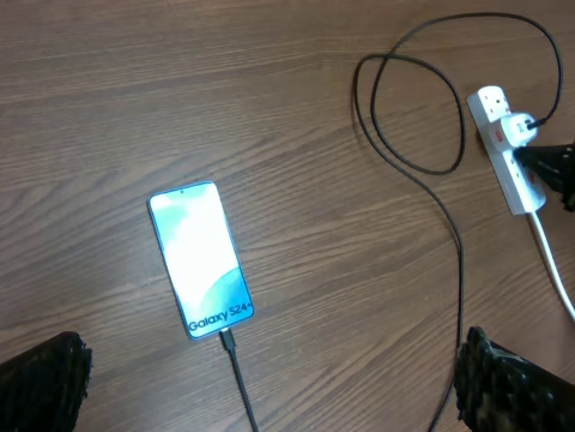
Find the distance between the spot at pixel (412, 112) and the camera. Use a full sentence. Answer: In this image, the depth of the spot at pixel (412, 112) is roughly 58.2 centimetres.
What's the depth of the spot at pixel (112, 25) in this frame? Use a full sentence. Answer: The distance between the lens and the spot at pixel (112, 25) is 43.4 centimetres.
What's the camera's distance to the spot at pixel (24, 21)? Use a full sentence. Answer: In this image, the depth of the spot at pixel (24, 21) is roughly 39.9 centimetres.
